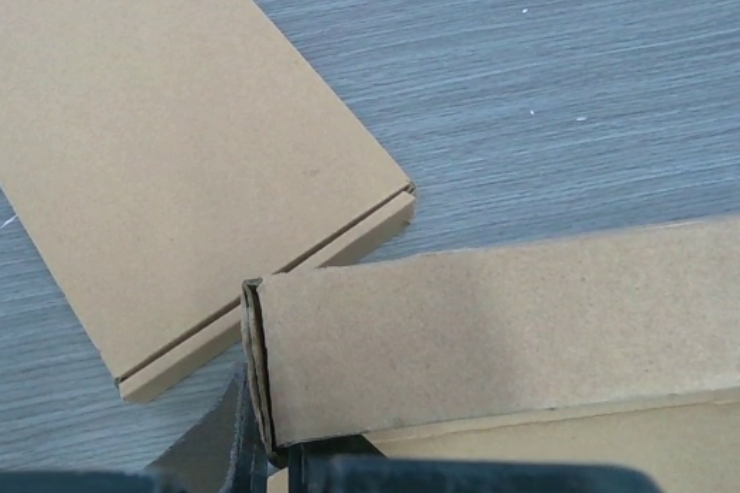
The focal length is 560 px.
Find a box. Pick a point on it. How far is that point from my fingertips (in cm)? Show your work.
Where the fingertips would meet: pixel (276, 383), depth: about 14.9 cm
Box: pixel (171, 156), depth: about 21.7 cm
Forward = object depth - fingertip depth = 21.7 - 14.9 = 6.8 cm
Right of the fingertips: about -4.2 cm
Down from the fingertips: about -8.0 cm
Total distance = sqrt(forward^2 + right^2 + down^2) = sqrt(6.8^2 + (-4.2)^2 + (-8.0)^2) = 11.3 cm
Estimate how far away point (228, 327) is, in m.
0.198
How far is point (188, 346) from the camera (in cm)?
19.5
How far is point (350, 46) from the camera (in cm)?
26.5
